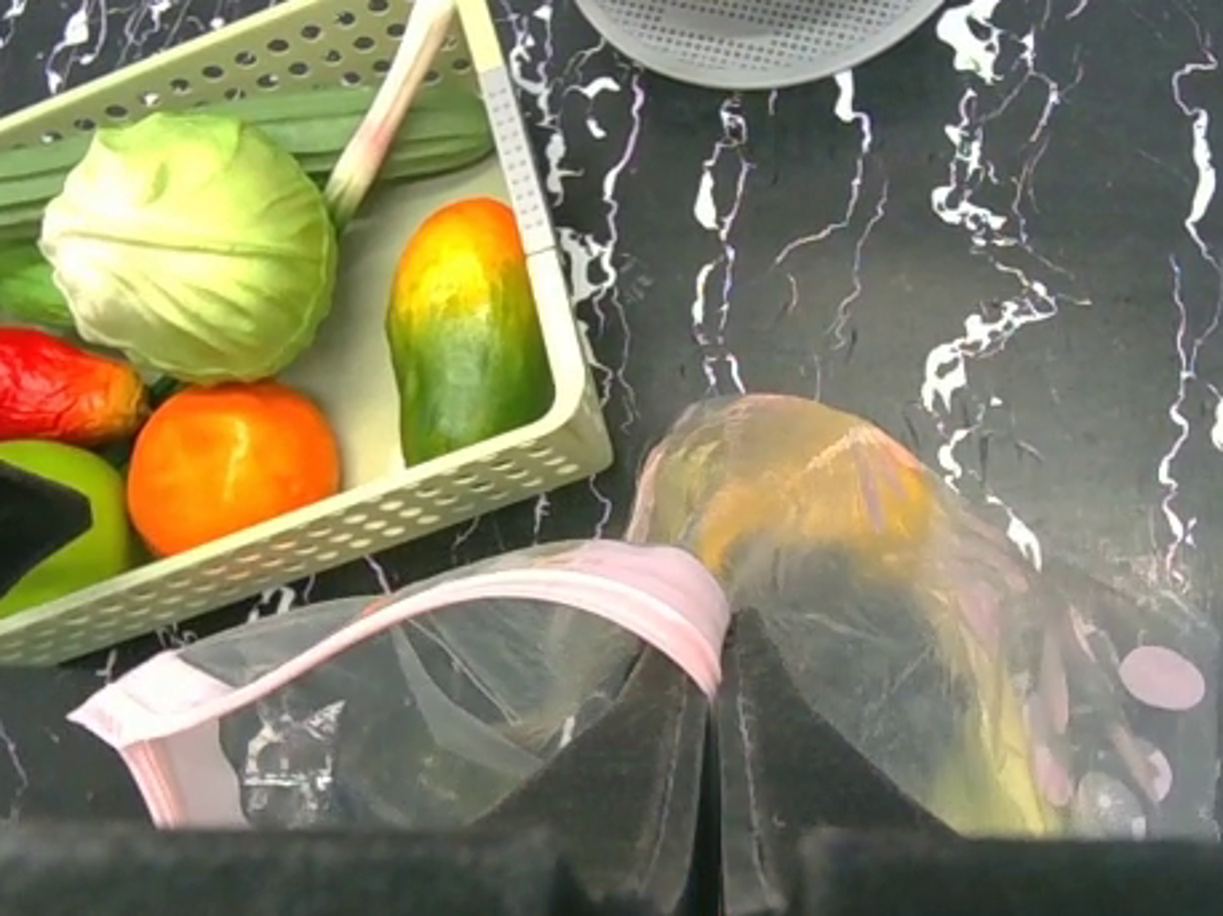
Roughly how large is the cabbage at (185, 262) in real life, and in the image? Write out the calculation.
Actual span ≈ 9.4 cm
Edge pixels: (128, 359), (262, 135)
Span in the image = √((262 − 128)² + (359 − 135)²) = 261 px
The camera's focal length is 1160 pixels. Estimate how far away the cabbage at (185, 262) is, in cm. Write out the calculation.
Distance from the camera = focal length × actual span ÷ span in the image = 1160 × 9.4 ÷ 261 = 41.8 cm
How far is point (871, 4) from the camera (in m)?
0.46
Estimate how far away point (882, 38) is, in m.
0.49
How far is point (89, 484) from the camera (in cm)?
44.9
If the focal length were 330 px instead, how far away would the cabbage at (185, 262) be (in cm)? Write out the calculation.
Distance from the camera = focal length × actual span ÷ span in the image = 330 × 9.4 ÷ 261 = 11.9 cm
